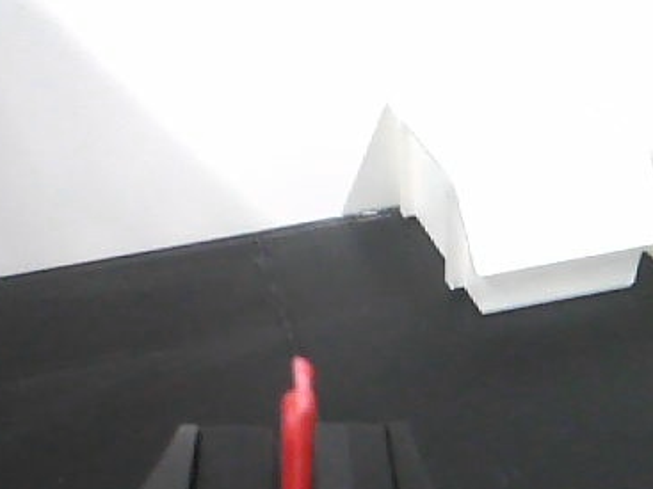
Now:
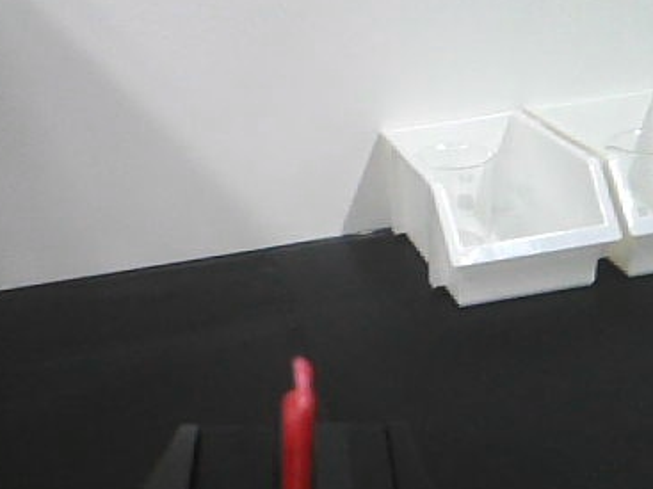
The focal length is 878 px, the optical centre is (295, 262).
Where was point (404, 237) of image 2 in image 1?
[415, 221]
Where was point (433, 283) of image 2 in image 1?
[450, 283]
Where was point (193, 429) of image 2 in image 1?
on the gripper
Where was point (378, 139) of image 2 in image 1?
[385, 111]
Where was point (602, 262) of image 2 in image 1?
[644, 259]
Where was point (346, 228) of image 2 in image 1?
[347, 207]
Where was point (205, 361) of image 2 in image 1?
[193, 385]
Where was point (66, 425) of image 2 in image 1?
[33, 473]
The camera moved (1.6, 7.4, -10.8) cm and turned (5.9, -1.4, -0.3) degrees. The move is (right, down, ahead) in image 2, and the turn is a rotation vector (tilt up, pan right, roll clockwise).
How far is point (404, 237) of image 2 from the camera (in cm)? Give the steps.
Same point in image 1: (415, 221)
Lens distortion: small
With the camera's turn undone = (415, 221) rotated by (-5.9, 1.4, 0.3) degrees = (437, 312)
Parallax in y = 312 - 237 = 75 px
Pixels from centre = 312 - 262 = 50 px
Depth = (focal length × move down - pixels from centre × move ahead) / parallax = (878 × 7.4 - 50 × (-10.8)) / 75 = (6497.2 - (-540)) / 75 = 7037.2 / 75 = 93.8 cm
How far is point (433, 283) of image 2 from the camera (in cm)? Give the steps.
Same point in image 1: (450, 283)
Lens distortion: small
With the camera's turn undone = (450, 283) rotated by (-5.9, 1.4, 0.3) degrees = (473, 375)
Parallax in y = 375 - 283 = 92 px
Pixels from centre = 375 - 262 = 113 px
Depth = (focal length × move down - pixels from centre × move ahead) / parallax = (878 × 7.4 - 113 × (-10.8)) / 92 = (6497.2 - (-1220.4)) / 92 = 7717.6 / 92 = 83.9 cm
